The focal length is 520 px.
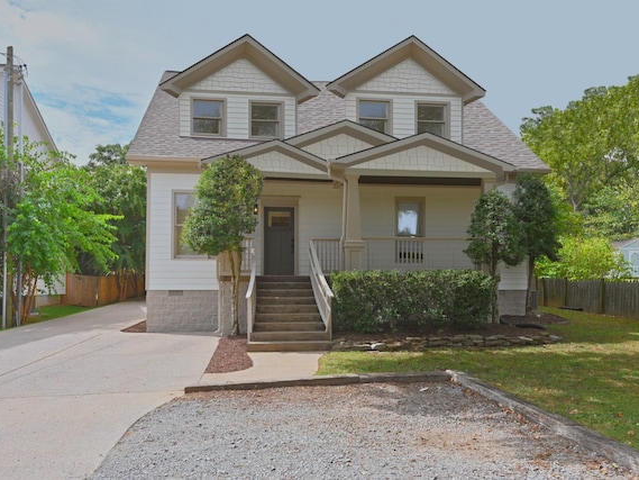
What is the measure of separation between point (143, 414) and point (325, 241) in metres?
7.93

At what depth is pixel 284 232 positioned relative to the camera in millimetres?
14200

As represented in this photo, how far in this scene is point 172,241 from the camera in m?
13.2

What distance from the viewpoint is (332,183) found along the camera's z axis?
45.6 feet

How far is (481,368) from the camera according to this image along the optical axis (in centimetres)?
785

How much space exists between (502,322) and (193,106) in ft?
31.8

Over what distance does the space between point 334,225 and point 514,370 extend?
7.28 meters

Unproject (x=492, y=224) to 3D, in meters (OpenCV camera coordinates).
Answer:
(3.83, -0.35, 11.54)

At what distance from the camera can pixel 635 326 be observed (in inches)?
529

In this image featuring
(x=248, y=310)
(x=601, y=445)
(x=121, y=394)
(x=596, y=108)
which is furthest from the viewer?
(x=596, y=108)

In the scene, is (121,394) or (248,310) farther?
(248,310)

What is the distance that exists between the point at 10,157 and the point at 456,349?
12396 mm

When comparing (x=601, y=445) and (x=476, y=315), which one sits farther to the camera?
(x=476, y=315)

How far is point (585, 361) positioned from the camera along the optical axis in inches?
334

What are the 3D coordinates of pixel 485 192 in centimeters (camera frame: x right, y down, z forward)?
(386, -110, 1212)

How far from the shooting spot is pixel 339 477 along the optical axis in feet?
12.1

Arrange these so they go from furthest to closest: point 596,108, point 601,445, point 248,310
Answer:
point 596,108 > point 248,310 > point 601,445

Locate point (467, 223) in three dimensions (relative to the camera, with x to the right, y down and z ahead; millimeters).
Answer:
(4126, -470, 14513)

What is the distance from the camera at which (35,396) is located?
6.33m

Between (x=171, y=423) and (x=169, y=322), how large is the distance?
328 inches

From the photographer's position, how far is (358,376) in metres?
6.82

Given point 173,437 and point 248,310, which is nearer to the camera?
point 173,437

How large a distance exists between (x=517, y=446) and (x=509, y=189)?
36.2 feet
